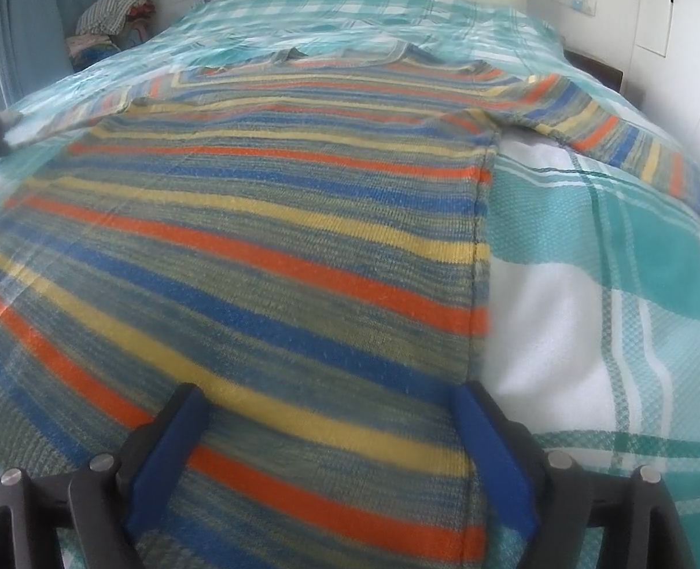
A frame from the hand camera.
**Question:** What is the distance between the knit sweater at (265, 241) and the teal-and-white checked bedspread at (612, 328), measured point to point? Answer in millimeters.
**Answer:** approx. 137 mm

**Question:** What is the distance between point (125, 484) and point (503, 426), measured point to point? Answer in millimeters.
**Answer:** approx. 87 mm

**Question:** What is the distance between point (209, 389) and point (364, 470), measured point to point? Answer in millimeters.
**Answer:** approx. 51 mm

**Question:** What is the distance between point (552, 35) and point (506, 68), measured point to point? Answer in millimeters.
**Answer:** approx. 1162 mm

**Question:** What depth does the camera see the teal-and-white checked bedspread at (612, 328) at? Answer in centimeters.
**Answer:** approx. 10.4 cm

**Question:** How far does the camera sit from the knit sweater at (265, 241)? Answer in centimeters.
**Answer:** approx. 13.5 cm

